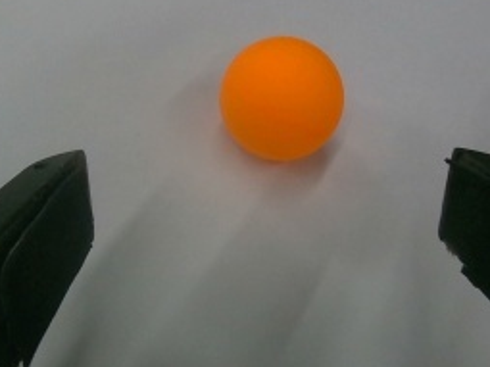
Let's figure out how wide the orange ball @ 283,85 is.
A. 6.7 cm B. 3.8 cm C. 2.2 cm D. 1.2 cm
B
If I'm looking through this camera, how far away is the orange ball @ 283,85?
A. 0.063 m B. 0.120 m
B
